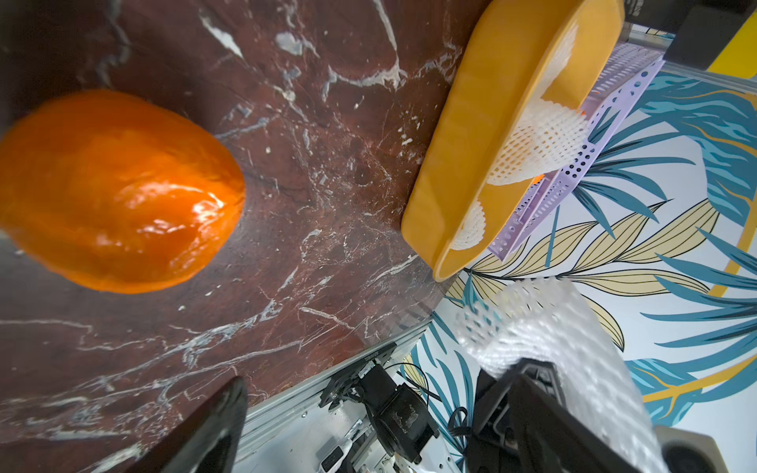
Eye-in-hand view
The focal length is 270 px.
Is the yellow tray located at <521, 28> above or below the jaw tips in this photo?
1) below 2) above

2

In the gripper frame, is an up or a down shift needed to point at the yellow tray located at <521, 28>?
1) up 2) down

1

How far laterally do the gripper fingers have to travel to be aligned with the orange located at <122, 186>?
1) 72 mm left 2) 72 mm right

1

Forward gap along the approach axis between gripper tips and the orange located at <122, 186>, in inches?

0.4 in

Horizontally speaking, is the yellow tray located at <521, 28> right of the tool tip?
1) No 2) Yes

2

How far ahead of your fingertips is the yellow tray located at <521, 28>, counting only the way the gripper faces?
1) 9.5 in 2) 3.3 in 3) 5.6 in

3

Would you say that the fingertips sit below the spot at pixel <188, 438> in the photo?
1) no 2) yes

1

